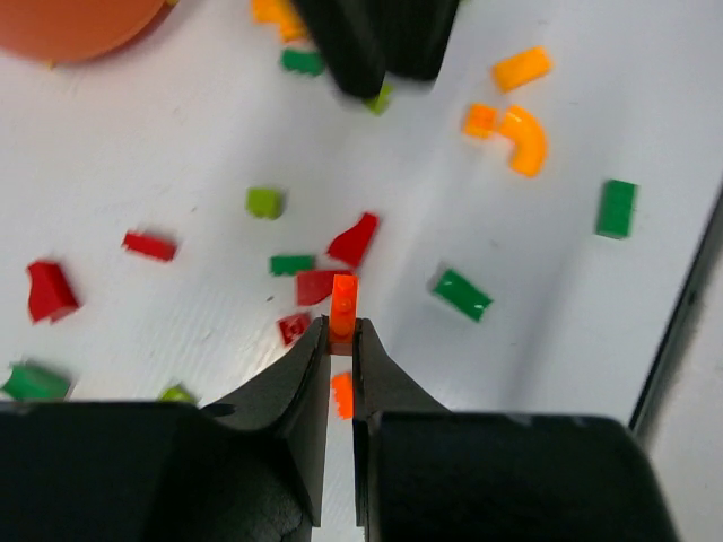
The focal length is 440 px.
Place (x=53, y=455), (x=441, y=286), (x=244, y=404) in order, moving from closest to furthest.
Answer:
(x=53, y=455)
(x=244, y=404)
(x=441, y=286)

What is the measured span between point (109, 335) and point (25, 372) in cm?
4.7

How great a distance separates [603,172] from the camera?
26.4 centimetres

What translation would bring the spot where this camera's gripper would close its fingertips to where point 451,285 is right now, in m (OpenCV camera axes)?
(0.056, -0.011, 0.095)

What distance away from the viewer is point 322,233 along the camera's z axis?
0.861 feet

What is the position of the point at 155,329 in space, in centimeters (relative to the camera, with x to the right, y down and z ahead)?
(-12.0, 3.2, 25.7)

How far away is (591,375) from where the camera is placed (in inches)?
9.88

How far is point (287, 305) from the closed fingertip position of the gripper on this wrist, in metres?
0.114

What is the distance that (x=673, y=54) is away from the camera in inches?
10.69

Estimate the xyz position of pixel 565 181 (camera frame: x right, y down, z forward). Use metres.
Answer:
(0.123, -0.056, 0.264)

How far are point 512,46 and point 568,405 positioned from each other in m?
0.220

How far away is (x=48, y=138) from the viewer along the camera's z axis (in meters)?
0.271

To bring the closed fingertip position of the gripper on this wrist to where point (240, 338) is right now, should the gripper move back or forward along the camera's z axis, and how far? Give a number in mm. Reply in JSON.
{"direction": "forward", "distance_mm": 107}

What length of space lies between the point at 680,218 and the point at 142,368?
329mm

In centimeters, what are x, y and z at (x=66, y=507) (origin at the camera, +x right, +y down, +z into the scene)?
(-2.0, 1.6, 2.9)

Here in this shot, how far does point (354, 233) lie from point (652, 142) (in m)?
0.191

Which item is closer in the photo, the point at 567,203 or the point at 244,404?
the point at 244,404

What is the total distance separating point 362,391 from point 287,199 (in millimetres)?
197

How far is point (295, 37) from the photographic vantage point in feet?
0.899

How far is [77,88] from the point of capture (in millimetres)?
275

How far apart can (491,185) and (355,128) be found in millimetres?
90

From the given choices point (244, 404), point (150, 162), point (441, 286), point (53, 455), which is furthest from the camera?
point (150, 162)

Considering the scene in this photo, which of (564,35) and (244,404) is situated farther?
(564,35)

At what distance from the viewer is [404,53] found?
9.9 cm

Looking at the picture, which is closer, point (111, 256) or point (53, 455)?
point (53, 455)

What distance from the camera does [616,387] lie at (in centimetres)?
25.0

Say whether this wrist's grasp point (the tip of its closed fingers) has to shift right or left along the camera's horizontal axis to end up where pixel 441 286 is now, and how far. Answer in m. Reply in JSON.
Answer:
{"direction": "right", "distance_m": 0.051}
